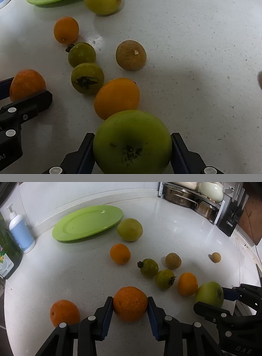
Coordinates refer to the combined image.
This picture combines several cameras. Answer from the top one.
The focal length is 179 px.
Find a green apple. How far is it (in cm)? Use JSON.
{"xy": [132, 146], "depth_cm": 9.5}
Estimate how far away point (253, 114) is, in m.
0.13
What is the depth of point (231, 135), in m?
0.13
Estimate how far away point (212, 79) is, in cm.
15.8
